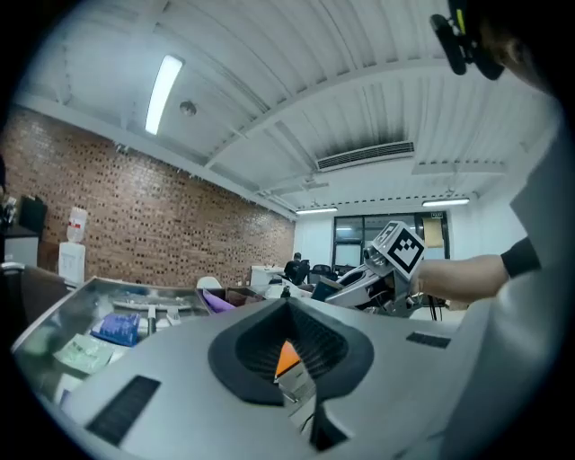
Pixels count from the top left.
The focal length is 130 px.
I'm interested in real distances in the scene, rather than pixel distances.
est. distance the spot at pixel (x=322, y=269) to the spot at pixel (x=324, y=243): 2.2 m
distance camera to the spot at pixel (x=227, y=207): 3.4 m
the spot at pixel (x=219, y=259) to the spot at pixel (x=322, y=269) depth separation: 0.5 m
camera range to the spot at pixel (x=217, y=210): 3.2 m
the spot at pixel (x=324, y=243) vs the spot at pixel (x=199, y=227) farther: the spot at pixel (x=324, y=243)
camera range to the spot at pixel (x=174, y=148): 2.3 m
